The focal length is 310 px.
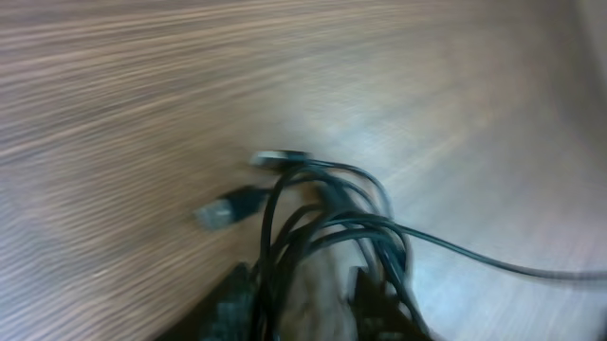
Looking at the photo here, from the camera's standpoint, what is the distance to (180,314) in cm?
13.7

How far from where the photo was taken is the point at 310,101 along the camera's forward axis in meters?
0.196

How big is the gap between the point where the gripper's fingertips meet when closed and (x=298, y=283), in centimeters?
8.0

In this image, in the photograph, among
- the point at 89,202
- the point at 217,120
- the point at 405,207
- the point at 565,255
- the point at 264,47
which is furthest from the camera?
the point at 565,255

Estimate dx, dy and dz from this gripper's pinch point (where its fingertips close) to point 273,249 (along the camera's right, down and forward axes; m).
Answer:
(-0.015, 0.007, 0.067)

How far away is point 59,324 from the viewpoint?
114 mm

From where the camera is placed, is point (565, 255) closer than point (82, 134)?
No

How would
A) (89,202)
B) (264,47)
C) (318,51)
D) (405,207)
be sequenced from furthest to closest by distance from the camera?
(405,207), (318,51), (264,47), (89,202)

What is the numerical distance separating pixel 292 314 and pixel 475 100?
28.2 cm

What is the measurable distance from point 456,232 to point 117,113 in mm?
260

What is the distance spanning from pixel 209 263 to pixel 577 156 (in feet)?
1.863

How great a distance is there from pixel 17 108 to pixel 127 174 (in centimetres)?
4.5

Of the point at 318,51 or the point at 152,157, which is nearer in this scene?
the point at 152,157

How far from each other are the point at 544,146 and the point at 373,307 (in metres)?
0.456

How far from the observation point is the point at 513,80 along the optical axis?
379 mm

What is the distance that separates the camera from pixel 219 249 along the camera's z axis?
15.1cm

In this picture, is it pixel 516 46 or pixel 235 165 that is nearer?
pixel 235 165

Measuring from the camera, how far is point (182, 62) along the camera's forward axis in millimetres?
155

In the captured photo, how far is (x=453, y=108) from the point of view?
290mm

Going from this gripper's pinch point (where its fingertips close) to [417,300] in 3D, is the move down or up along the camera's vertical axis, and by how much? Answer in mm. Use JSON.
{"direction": "down", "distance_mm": 60}

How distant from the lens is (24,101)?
118mm

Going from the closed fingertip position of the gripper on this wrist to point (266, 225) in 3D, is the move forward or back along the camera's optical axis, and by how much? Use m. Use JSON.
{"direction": "forward", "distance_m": 0.071}

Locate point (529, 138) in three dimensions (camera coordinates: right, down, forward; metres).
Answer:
(0.280, -0.041, 0.378)

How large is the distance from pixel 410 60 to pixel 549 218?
283mm

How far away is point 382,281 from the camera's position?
20.0 centimetres

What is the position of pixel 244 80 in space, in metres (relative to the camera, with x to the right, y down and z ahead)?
(-0.034, -0.051, 0.173)

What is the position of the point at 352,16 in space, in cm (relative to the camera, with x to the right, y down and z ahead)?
(3.6, -11.7, 23.1)
